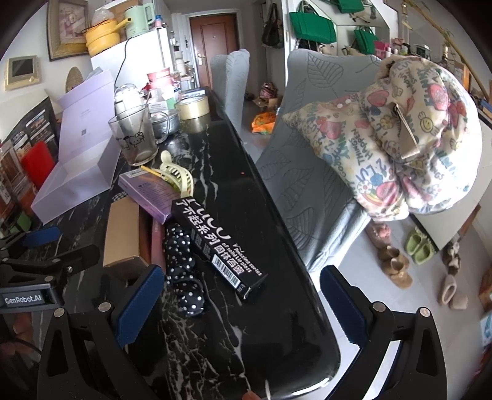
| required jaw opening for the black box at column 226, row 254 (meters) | 0.029 |
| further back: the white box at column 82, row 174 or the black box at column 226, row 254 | white box |
